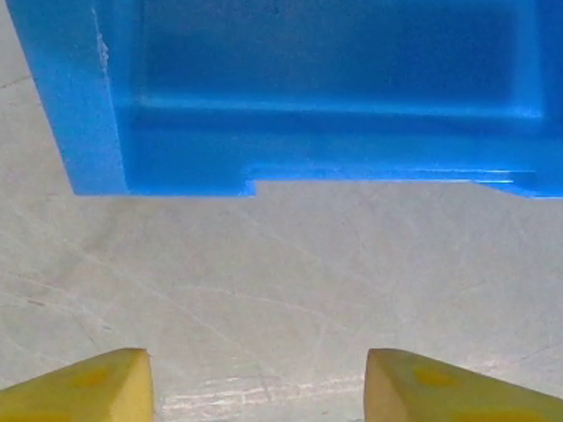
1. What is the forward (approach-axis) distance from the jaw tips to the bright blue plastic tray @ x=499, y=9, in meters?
0.127 m forward.
